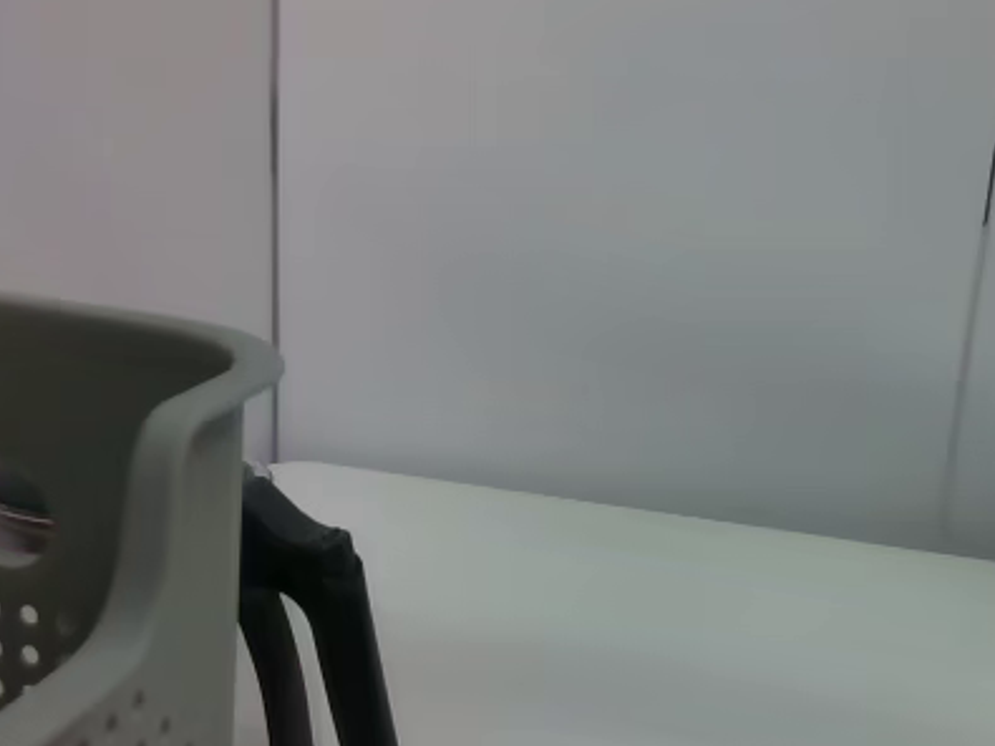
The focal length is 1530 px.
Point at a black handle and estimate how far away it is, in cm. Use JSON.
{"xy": [293, 558], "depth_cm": 45.3}
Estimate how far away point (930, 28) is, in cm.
77.5
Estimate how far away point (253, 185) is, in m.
0.845
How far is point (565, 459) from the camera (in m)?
0.877
